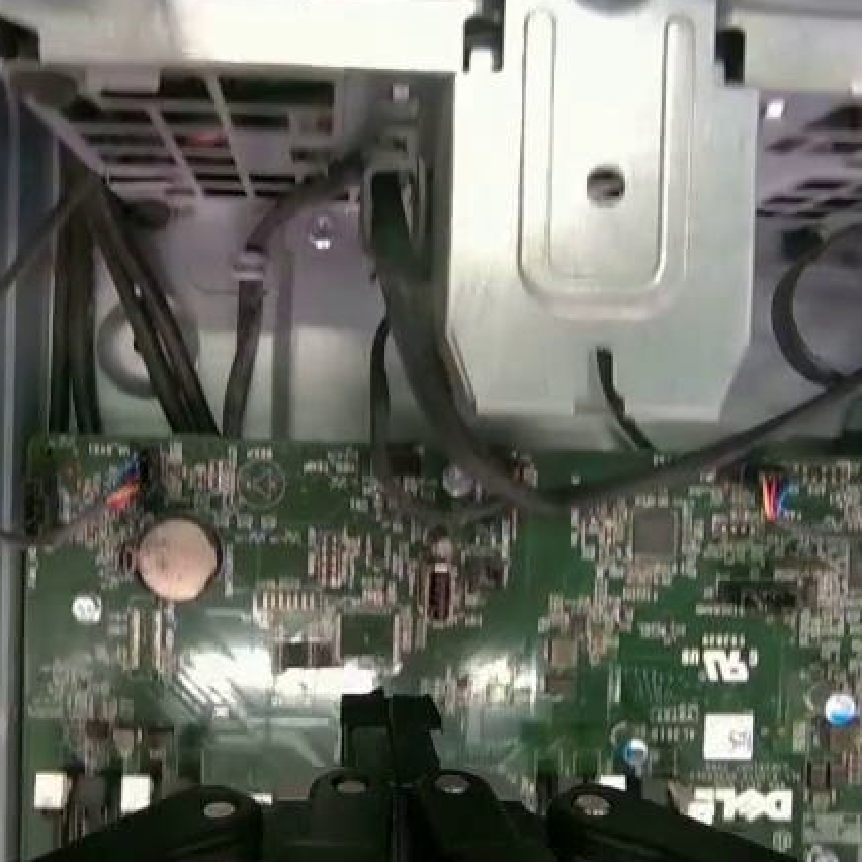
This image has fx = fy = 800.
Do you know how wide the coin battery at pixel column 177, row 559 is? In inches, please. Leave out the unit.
0.8
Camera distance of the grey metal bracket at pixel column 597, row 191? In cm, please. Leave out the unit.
12.6
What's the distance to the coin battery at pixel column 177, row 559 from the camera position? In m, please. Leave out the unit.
0.201
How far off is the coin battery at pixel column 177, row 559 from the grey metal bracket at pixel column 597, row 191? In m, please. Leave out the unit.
0.132
